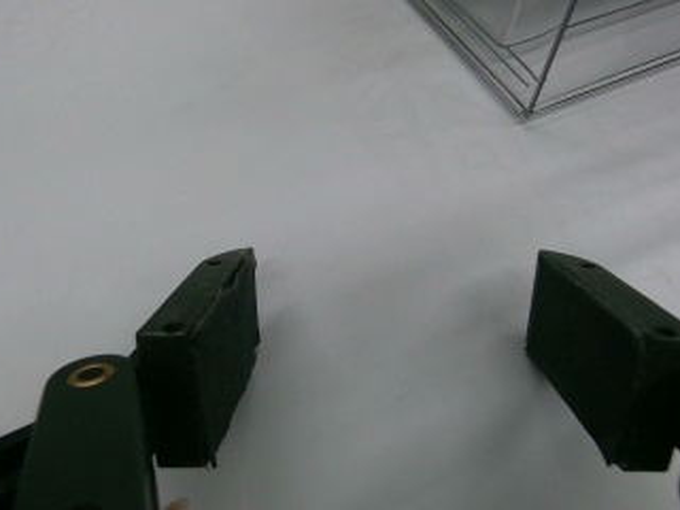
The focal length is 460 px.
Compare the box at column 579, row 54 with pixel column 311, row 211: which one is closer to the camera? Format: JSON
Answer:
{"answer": "pixel column 311, row 211"}
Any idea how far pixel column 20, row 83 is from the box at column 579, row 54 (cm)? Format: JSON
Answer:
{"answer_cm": 26.2}
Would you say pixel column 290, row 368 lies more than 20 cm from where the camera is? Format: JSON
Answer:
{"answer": false}
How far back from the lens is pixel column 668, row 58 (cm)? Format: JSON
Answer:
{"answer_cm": 22.3}
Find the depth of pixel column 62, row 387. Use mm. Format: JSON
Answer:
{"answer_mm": 67}
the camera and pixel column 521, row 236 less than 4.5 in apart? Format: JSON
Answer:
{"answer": false}
